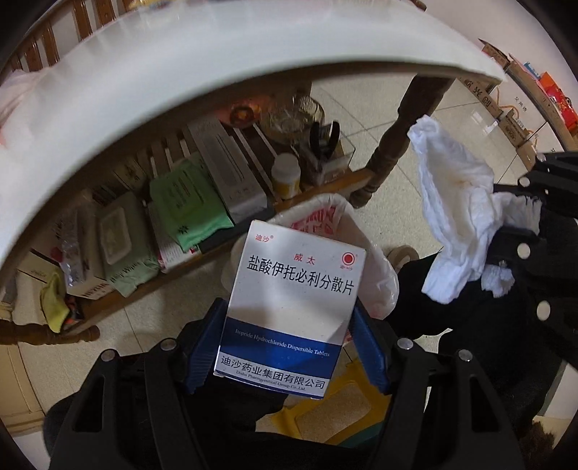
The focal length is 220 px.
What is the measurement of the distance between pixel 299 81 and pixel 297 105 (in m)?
0.468

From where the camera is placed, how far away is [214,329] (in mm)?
95

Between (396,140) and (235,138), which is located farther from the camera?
(235,138)

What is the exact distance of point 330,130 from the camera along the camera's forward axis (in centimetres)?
37.4

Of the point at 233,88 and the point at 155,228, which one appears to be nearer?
the point at 233,88

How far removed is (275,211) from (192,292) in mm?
321

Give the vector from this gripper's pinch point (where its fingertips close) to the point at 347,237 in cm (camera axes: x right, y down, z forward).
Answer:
(11.1, -4.6, 26.0)

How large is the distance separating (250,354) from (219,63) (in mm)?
127

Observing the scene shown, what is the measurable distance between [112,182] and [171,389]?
1.392 ft

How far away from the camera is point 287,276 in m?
0.107

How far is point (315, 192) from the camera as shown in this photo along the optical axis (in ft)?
1.398

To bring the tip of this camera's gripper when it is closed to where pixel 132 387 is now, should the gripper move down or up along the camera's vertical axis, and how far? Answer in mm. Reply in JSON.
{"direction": "down", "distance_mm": 21}

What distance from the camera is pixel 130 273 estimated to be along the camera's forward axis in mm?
311

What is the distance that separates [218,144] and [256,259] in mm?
344

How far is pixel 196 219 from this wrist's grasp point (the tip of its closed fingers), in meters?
0.265

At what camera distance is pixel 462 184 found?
68 mm

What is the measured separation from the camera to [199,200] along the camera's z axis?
343 mm

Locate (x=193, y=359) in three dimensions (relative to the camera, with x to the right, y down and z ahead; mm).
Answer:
(-36, 44, 71)

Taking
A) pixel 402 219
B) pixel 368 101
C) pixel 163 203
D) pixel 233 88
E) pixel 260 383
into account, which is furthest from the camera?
pixel 368 101

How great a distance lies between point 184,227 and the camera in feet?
1.091

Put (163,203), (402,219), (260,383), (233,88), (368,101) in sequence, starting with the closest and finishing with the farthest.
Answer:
(233,88) → (260,383) → (163,203) → (402,219) → (368,101)

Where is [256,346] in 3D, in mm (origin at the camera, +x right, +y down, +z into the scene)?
(-15, 51, 101)

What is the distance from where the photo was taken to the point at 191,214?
13.41 inches

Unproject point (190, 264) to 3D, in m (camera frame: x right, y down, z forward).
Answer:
(-0.175, 0.037, 0.376)

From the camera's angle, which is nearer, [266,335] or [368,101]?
[266,335]

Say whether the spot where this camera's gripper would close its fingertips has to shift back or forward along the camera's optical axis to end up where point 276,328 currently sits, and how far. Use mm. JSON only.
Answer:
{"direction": "back", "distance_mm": 28}

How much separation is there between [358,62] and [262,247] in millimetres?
103
